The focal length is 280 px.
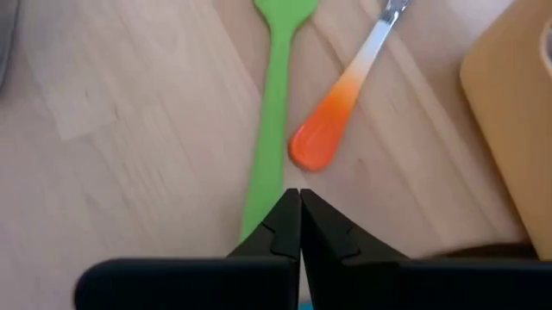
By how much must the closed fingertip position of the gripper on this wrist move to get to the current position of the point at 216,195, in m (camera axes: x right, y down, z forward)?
(-0.038, 0.001, 0.022)

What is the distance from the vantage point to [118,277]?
33 millimetres

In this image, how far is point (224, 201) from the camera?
131 mm

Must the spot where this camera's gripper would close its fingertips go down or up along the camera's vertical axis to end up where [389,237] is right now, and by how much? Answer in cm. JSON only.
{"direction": "down", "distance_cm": 2.3}

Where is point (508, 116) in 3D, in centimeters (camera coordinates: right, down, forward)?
(11.3, -1.8, 13.4)

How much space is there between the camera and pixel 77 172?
0.125 m

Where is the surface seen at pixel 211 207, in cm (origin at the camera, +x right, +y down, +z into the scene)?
(-3.0, 2.6, 13.0)

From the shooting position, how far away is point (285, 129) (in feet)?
0.470

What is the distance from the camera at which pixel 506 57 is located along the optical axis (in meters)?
0.127

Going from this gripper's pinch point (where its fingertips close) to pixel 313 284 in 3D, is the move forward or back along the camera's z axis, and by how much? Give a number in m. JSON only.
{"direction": "back", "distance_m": 0.027}

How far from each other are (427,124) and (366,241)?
0.117 meters

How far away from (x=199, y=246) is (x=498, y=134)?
0.159m

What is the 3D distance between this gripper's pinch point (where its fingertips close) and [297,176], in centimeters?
3.1

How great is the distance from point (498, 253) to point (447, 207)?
0.116 feet

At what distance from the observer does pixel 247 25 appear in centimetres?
15.4

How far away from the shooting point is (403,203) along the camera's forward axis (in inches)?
5.65

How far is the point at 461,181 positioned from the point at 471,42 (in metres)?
0.090

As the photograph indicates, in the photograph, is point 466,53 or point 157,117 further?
point 466,53

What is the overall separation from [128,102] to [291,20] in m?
0.097

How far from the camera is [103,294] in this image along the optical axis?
3.4 cm

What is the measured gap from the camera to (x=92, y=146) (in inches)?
5.06

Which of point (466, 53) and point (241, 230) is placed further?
point (466, 53)

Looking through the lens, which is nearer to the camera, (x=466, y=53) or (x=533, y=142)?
(x=533, y=142)

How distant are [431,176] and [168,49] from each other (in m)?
0.154

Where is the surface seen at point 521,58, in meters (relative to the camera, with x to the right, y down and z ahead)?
(0.106, -0.041, 0.120)
